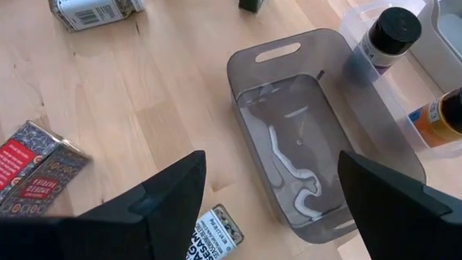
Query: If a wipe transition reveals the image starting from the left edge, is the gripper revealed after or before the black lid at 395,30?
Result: before
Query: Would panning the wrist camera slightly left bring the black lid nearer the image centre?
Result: no
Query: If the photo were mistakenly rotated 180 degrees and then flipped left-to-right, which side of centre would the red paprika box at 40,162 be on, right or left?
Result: left
